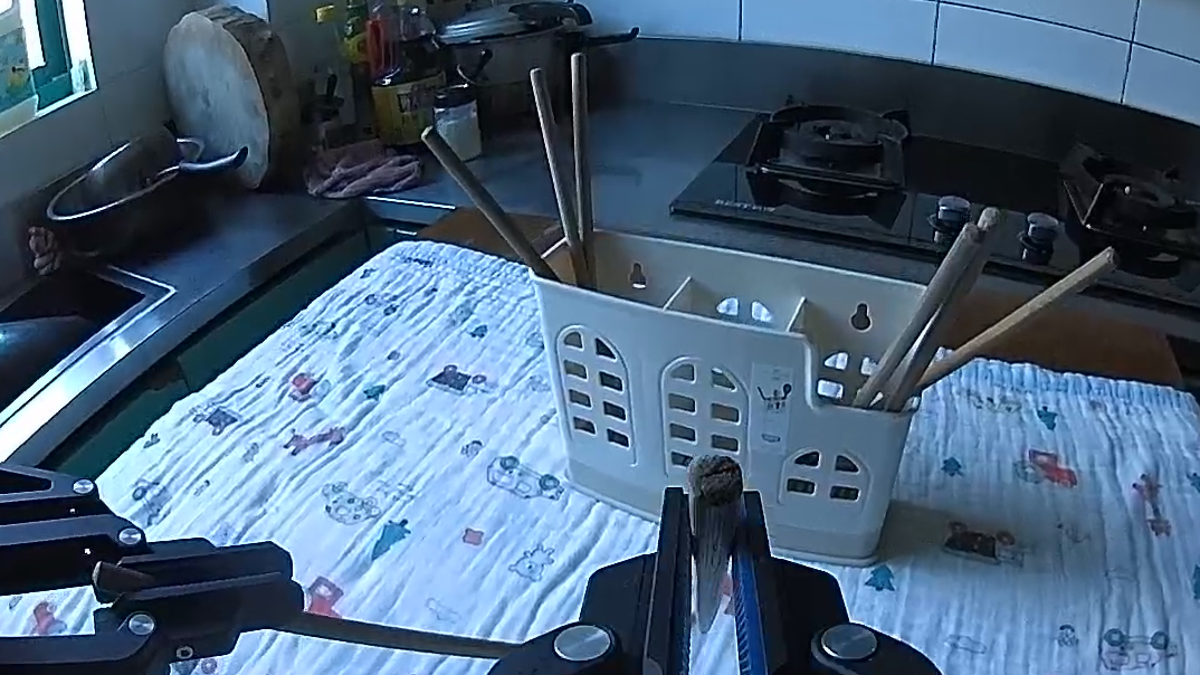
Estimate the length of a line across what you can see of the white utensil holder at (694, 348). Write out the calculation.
True size ≈ 18.6 cm
Edges: (548, 362), (908, 429)
Size in the image = √((908 − 548)² + (429 − 362)²) = 366 px
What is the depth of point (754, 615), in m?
0.09
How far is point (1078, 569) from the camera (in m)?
0.34
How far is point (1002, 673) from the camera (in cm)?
29.3
